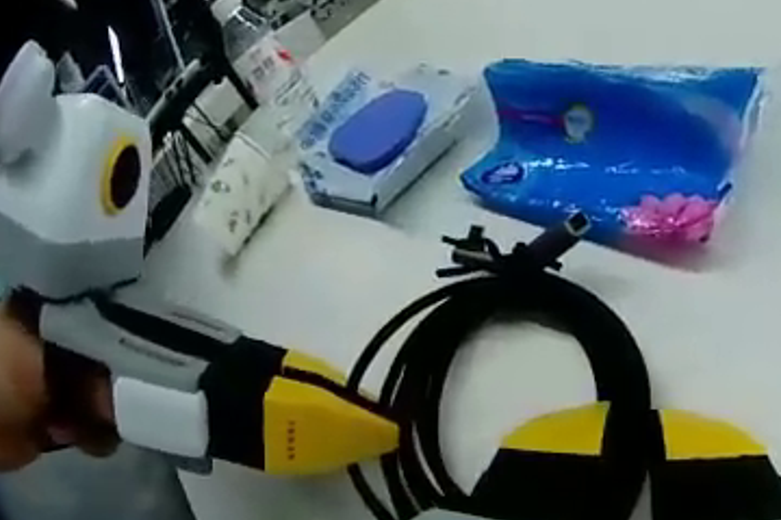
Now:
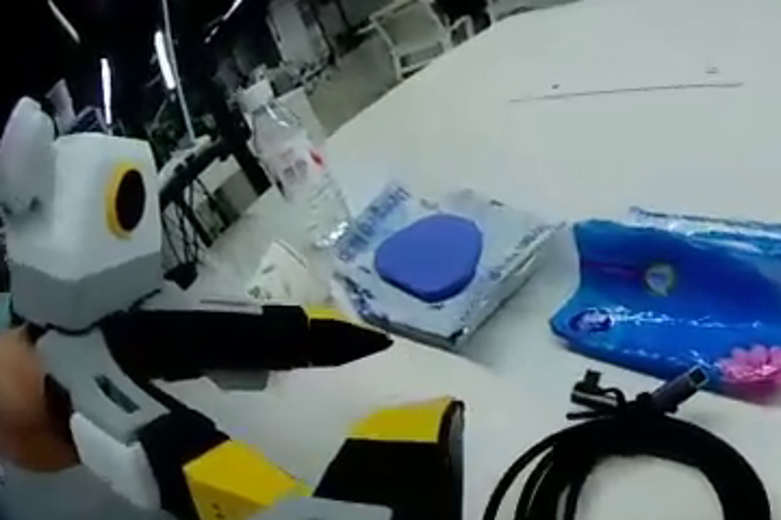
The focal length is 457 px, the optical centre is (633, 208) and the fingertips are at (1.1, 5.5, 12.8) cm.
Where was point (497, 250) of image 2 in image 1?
[434, 115]
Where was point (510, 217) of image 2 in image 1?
[453, 83]
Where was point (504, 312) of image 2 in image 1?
[430, 174]
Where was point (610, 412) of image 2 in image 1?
[485, 268]
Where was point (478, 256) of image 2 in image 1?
[418, 125]
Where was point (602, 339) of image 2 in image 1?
[507, 190]
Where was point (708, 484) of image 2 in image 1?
[588, 360]
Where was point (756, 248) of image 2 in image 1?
[678, 78]
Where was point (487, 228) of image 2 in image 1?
[431, 98]
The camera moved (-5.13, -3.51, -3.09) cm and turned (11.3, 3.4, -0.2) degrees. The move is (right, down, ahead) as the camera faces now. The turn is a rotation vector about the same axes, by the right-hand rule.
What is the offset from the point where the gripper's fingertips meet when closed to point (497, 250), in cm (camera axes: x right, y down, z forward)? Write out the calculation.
Match in image 1: (434, 115)
Lens distortion: too large to triangulate
Depth by eye ≈ 29.6 cm
Right of the camera ≈ -9.1 cm
Down from the camera ≈ 2.8 cm
From the fingertips = (right, down, depth) - fingertips = (-9.1, 2.8, 29.6) - (1.1, 5.5, 12.8) = (-10.2, -2.7, 16.8) cm
Would closing now pinch that exact spot? no
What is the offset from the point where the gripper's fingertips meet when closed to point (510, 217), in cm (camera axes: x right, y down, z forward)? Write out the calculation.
Match in image 1: (453, 83)
Lens distortion: too large to triangulate
Depth by eye ≈ 32.1 cm
Right of the camera ≈ -8.8 cm
Down from the camera ≈ 0.7 cm
From the fingertips = (right, down, depth) - fingertips = (-8.8, 0.7, 32.1) - (1.1, 5.5, 12.8) = (-9.9, -4.8, 19.3) cm
Would closing now pinch that exact spot? no
